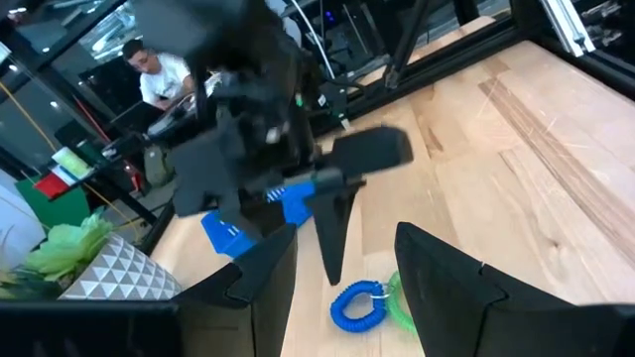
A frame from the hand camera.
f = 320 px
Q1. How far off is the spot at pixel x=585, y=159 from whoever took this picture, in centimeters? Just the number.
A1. 28.1

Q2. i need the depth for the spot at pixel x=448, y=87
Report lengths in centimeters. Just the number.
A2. 49.5

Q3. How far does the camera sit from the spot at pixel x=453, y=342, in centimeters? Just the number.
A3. 7.1

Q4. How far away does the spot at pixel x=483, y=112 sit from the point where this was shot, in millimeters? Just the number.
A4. 406

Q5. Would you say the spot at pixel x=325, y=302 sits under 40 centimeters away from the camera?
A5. yes

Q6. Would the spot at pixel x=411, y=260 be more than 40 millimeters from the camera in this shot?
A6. yes

